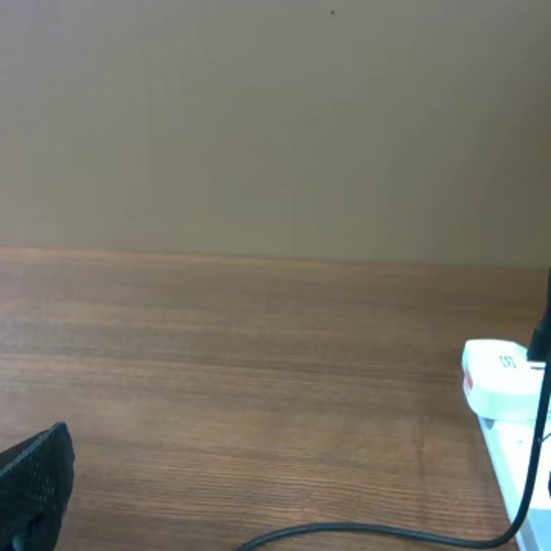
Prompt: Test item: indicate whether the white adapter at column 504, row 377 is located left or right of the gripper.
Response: Right, I think.

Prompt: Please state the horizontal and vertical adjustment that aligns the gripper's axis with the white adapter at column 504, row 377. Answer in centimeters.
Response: Move the gripper 12.8 centimeters to the right and 13.2 centimeters down.

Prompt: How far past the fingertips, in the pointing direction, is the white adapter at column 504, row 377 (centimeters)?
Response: 20.6 centimeters from the fingertips.

